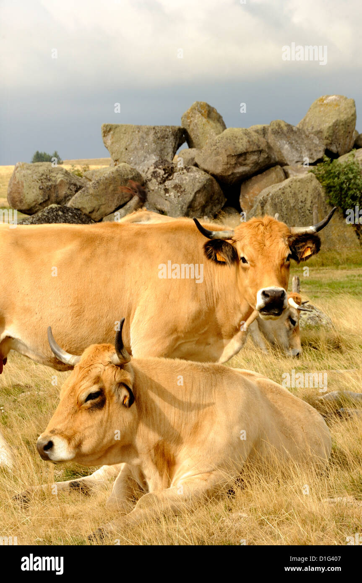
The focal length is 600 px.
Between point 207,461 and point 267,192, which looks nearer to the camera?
point 207,461

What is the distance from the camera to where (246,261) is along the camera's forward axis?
7180 millimetres

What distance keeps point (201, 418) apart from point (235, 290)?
8.15 feet

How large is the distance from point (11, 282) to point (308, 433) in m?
3.79

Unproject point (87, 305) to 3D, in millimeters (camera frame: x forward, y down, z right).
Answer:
(6969, 164, -1090)

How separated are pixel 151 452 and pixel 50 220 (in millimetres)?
18384

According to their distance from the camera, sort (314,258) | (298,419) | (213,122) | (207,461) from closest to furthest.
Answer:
(207,461) → (298,419) → (314,258) → (213,122)

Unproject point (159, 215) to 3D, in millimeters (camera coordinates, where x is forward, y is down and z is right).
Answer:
(10820, -1383, -396)

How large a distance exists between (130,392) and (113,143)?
2678 centimetres

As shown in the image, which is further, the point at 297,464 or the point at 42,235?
the point at 42,235

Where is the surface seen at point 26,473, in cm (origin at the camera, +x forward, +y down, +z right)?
(606, 186, -157)

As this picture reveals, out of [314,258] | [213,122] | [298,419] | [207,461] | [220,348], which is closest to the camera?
[207,461]

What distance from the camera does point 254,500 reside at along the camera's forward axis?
16.5 feet

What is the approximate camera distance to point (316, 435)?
608 centimetres

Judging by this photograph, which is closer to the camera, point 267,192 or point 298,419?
point 298,419

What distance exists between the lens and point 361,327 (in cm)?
1316

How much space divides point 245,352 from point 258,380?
5452 millimetres

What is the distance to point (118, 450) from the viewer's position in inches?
204

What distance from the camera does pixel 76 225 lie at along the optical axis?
786 centimetres

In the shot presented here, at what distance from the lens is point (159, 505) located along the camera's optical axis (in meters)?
4.70

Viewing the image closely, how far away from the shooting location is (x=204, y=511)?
15.7ft

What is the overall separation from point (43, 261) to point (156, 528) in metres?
3.71

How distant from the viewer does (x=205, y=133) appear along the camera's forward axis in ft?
101
